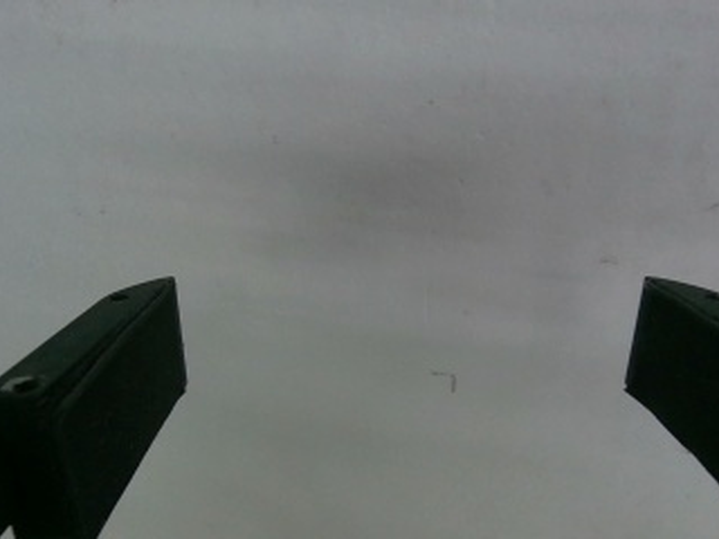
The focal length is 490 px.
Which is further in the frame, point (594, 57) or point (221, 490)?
point (221, 490)

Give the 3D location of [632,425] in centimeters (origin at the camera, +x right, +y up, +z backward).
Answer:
(7.5, -4.3, -13.3)

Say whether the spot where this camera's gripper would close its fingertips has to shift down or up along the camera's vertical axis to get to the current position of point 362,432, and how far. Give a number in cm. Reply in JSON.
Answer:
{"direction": "down", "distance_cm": 4.3}

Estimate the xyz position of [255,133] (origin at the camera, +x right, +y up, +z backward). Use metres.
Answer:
(-0.028, 0.037, -0.132)

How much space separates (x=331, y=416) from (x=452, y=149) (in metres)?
0.09

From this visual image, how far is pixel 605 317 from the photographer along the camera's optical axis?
0.418 ft

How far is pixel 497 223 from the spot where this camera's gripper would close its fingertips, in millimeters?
36

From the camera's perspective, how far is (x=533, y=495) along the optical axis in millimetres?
144

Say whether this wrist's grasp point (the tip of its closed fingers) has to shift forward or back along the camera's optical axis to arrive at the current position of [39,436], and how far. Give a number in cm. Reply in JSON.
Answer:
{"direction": "back", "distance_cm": 5.6}

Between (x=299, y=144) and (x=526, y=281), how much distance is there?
70 mm

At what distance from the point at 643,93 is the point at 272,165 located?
0.305ft

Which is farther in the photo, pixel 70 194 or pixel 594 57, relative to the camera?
pixel 70 194

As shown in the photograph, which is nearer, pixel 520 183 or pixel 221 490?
pixel 520 183

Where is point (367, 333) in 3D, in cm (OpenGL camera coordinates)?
(0.2, -1.8, -14.0)

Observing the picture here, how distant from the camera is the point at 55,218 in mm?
149

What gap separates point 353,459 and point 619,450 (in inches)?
3.00

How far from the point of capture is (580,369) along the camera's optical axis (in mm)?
132

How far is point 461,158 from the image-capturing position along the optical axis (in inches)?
4.88

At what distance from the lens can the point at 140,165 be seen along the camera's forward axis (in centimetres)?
14.0

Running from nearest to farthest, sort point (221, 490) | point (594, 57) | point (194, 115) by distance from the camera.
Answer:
point (594, 57) → point (194, 115) → point (221, 490)

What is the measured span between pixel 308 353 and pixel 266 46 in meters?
0.09

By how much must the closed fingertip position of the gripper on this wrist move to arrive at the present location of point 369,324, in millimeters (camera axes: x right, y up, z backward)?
(-6, -9, -27)

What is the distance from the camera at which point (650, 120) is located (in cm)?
11.4

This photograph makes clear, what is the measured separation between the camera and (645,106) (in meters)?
0.11

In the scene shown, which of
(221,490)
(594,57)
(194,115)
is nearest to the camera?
(594,57)

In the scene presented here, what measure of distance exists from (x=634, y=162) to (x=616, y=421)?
0.07 m

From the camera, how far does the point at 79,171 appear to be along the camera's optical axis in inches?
5.66
